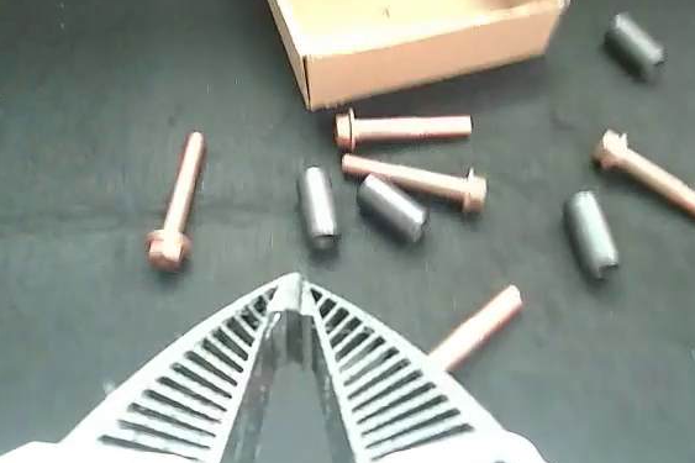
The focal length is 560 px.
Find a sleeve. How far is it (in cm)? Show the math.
Location: (317, 206)
Opposite edges: (312, 166), (324, 249)
Apparent size = sqrt((324 - 312)**2 + (249 - 166)**2) = 84 px
Physical size ~ 4.0 cm
Distance = focal length * physical size / apparent size = 560 * 4.0 / 84 = 26.7 cm
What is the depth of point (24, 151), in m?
0.29
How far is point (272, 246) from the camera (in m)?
0.27
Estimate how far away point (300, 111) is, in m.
0.31
